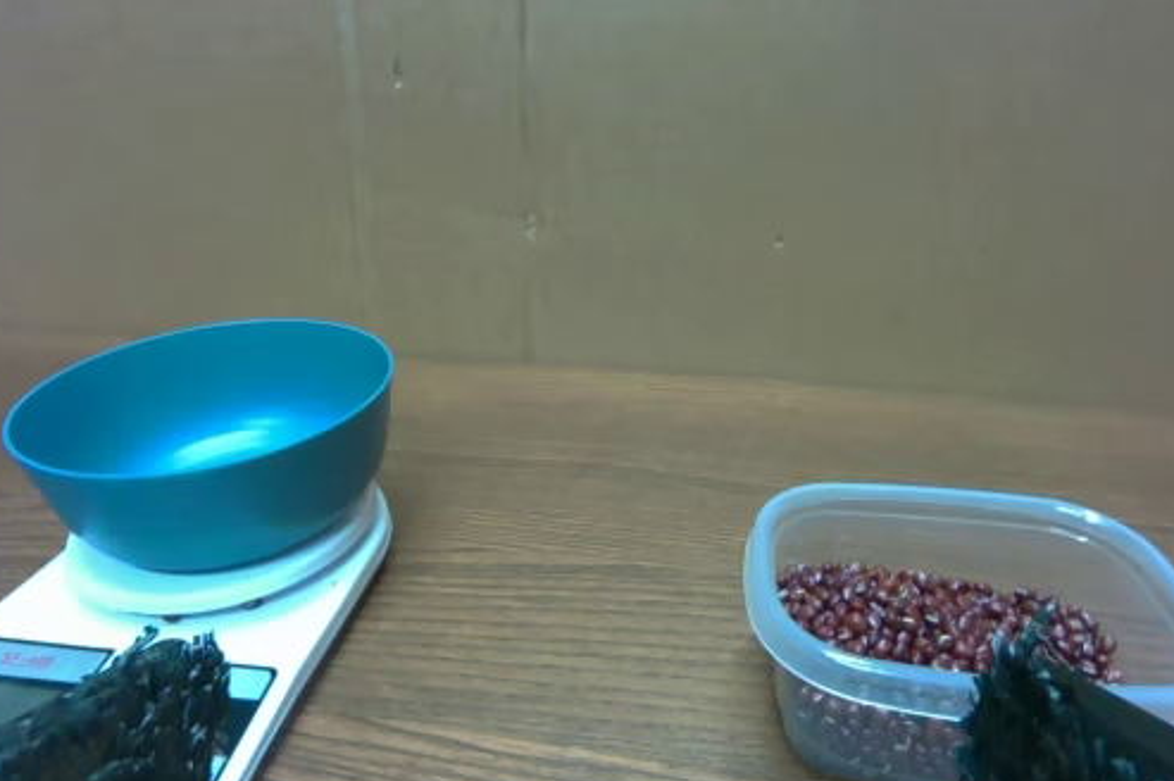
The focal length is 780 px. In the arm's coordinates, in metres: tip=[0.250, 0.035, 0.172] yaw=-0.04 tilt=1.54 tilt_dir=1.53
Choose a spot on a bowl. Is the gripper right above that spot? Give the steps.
Bowl: pixel (196, 446)
Spot straight below the gripper: below the picture
Gap right in the picture ≈ -0.226 m
Gap up in the picture ≈ 0.296 m
Picture right, in the arm's axes = (cos(yaw), sin(yaw)) = (cos(-0.04), sin(-0.04)) = (0.999, -0.040)
Picture up, in the arm's axes = (-sin(yaw), cos(yaw)) = (0.040, 0.999)
Move = gap right * picture right + gap up * picture up = -0.226 * (0.999, -0.040) + 0.296 * (0.040, 0.999) = (-0.214, 0.305) m
Target = tip + move = (0.250, 0.035) + (-0.214, 0.305) = (0.036, 0.340) m
Length of the move = sqrt((-0.214)^2 + 0.305^2) = 0.373 m
Lined up (within 0.02 m)? 0.373 >= 0.02, so no
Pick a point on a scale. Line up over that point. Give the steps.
Scale: pixel (48, 636)
Spot straight below the gripper: below the picture
Gap right in the picture ≈ -0.236 m
Gap up in the picture ≈ 0.176 m
Picture right, in the arm's axes = (cos(yaw), sin(yaw)) = (cos(-0.04), sin(-0.04)) = (0.999, -0.040)
Picture up, in the arm's axes = (-sin(yaw), cos(yaw)) = (0.040, 0.999)
Move = gap right * picture right + gap up * picture up = -0.236 * (0.999, -0.040) + 0.176 * (0.040, 0.999) = (-0.229, 0.185) m
Target = tip + move = (0.250, 0.035) + (-0.229, 0.185) = (0.021, 0.220) m
Length of the move = sqrt((-0.229)^2 + 0.185^2) = 0.294 m
Lined up before moving (within 0.02 m)? 0.294 >= 0.02, so no
